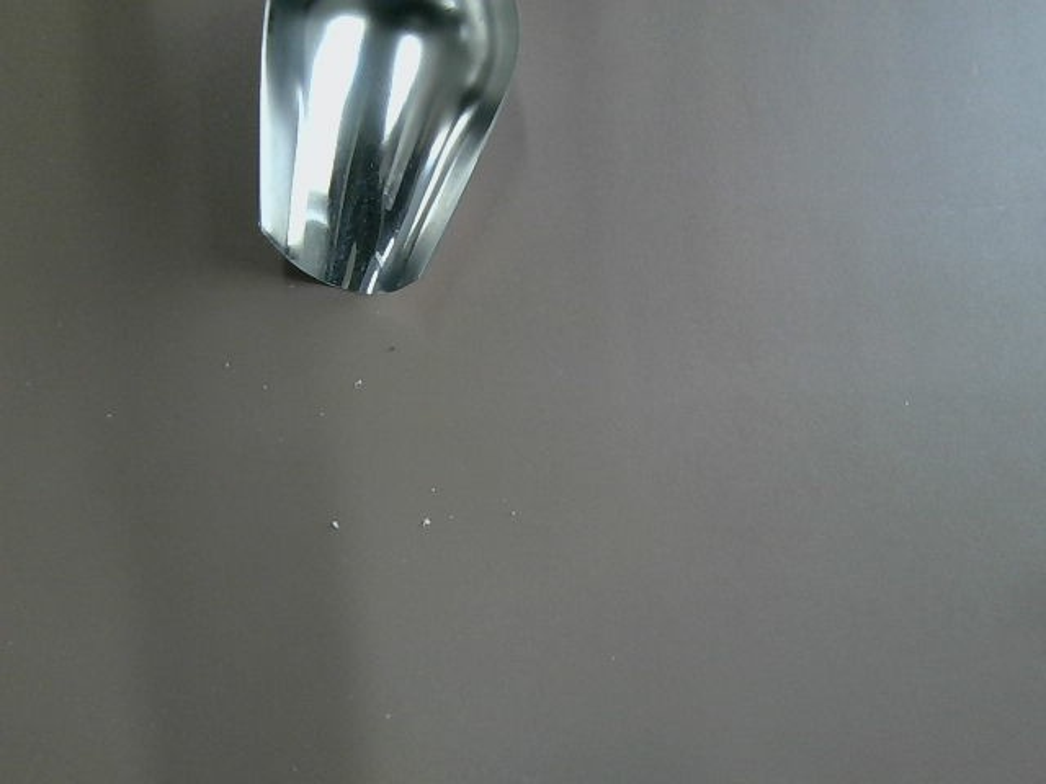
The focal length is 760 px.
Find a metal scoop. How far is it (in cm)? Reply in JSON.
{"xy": [383, 131], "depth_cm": 30.4}
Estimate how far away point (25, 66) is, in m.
0.317
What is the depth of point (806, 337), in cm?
33.8
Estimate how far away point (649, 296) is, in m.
0.334
